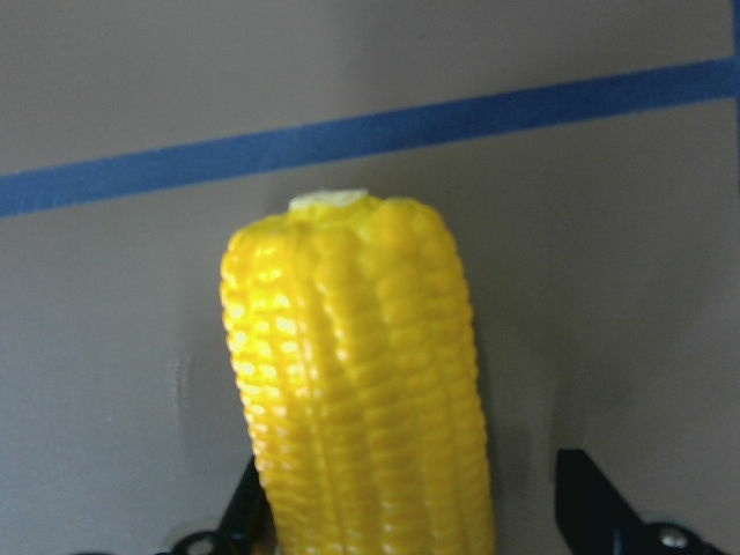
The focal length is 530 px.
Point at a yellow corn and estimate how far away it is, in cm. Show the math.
Pixel: (348, 315)
Opposite edges: (241, 393), (475, 366)
Size in the image = √((475 − 241)² + (393 − 366)²) = 236 px
Physical size ≈ 4.9 cm
Depth = focal length × physical size / size in the image = 530 × 4.9 / 236 = 11.0 cm
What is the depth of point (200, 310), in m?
0.138
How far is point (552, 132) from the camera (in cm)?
13.4
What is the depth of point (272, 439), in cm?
11.0
